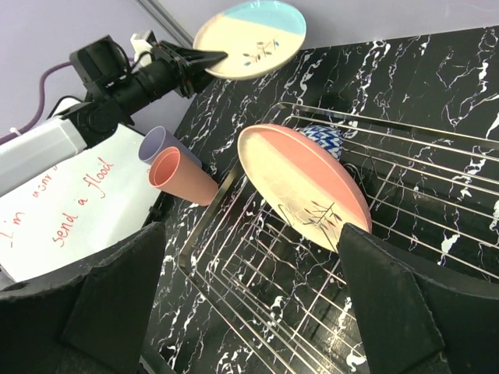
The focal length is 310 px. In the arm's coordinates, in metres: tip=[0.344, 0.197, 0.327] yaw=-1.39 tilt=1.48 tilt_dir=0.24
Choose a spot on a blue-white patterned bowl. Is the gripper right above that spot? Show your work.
Blue-white patterned bowl: pixel (326, 136)
Where the gripper would land: (398, 325)
Error right in the picture ≈ -0.010 m
Error up in the picture ≈ 0.228 m
Picture right, in the arm's axes = (cos(yaw), sin(yaw)) = (cos(-1.39), sin(-1.39)) = (0.180, -0.984)
Picture up, in the arm's axes = (-sin(yaw), cos(yaw)) = (0.984, 0.180)
Move = error right × picture right + error up × picture up = -0.010 × (0.180, -0.984) + 0.228 × (0.984, 0.180) = (0.223, 0.051) m
New position = tip + move = (0.344, 0.197) + (0.223, 0.051) = (0.567, 0.248) m
Length of the move = √(0.223² + 0.051²) = 0.229 m
Lined up (within 0.02 m)? 0.229 ≥ 0.02, so no
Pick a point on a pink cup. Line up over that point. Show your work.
Pink cup: pixel (174, 173)
Where the gripper would land: (398, 325)
Error right in the picture ≈ -0.286 m
Error up in the picture ≈ 0.268 m
Picture right, in the arm's axes = (cos(yaw), sin(yaw)) = (cos(-1.39), sin(-1.39)) = (0.180, -0.984)
Picture up, in the arm's axes = (-sin(yaw), cos(yaw)) = (0.984, 0.180)
Move = error right × picture right + error up × picture up = -0.286 × (0.180, -0.984) + 0.268 × (0.984, 0.180) = (0.212, 0.330) m
New position = tip + move = (0.344, 0.197) + (0.212, 0.330) = (0.556, 0.527) m
Length of the move = √(0.212² + 0.330²) = 0.392 m
Lined up to begin with (within 0.02 m)? 0.392 ≥ 0.02, so no
